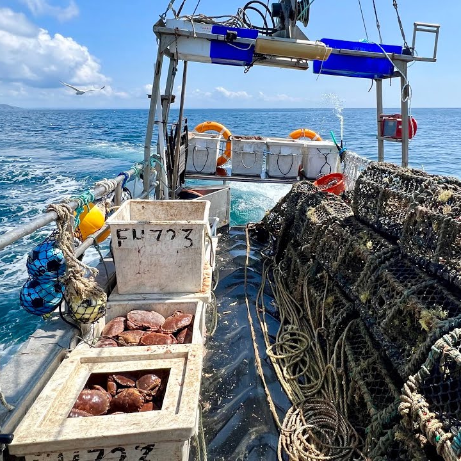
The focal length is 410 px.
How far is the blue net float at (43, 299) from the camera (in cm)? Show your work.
Edge pixels: (19, 296), (63, 296)
True size ≈ 30.1 cm
Size in the image = 63 - 19 = 44 px
Depth = focal length * true size / size in the image = 410 * 30.1 / 44 = 280.5 cm
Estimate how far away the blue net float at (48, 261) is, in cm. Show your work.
Edge pixels: (48, 236), (48, 282)
True size ≈ 31.0 cm
Size in the image = 282 - 236 = 46 px
Depth = focal length * true size / size in the image = 410 * 31.0 / 46 = 276.3 cm
